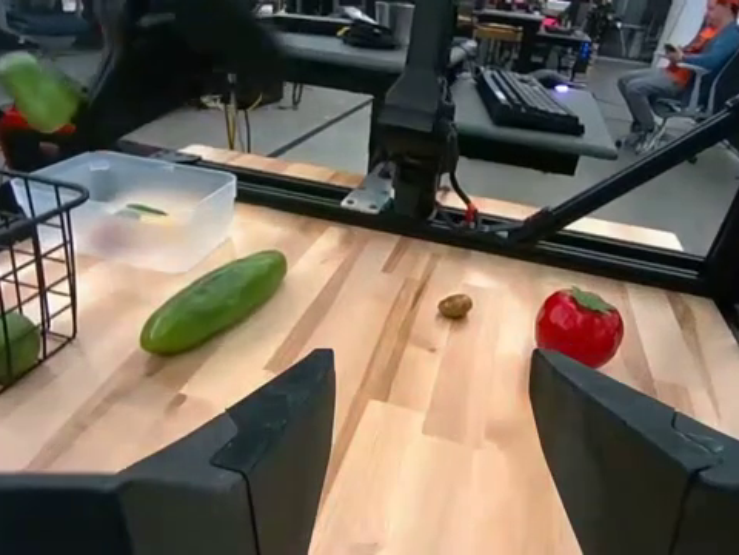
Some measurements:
Input: If the dark red tomato at (578, 322) started tipping sideways toward the green fruit at (225, 295), which side of the dark red tomato at (578, 322), left or right as the camera sees it, would need a brace?
Output: left
Input: To pass between the dark red tomato at (578, 322) and the green fruit at (225, 295) without going around either, which side of the green fruit at (225, 295) should the fingers skim past, left or right?
Output: right
